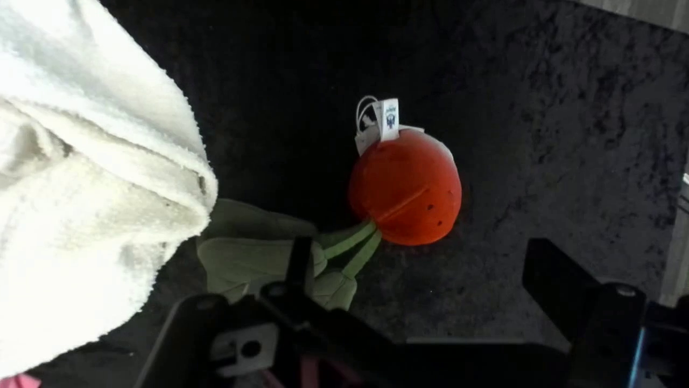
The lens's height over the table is twenty-nine centimetres.
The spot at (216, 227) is two centimetres above the table.
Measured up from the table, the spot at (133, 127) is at six centimetres.
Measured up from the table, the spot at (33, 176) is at five centimetres.
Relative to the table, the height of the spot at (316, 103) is zero centimetres.
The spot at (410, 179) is seven centimetres above the table.
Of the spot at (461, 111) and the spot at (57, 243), the spot at (461, 111) is lower.
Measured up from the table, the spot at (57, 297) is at six centimetres.
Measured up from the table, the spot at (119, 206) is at five centimetres.
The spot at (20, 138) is six centimetres above the table.
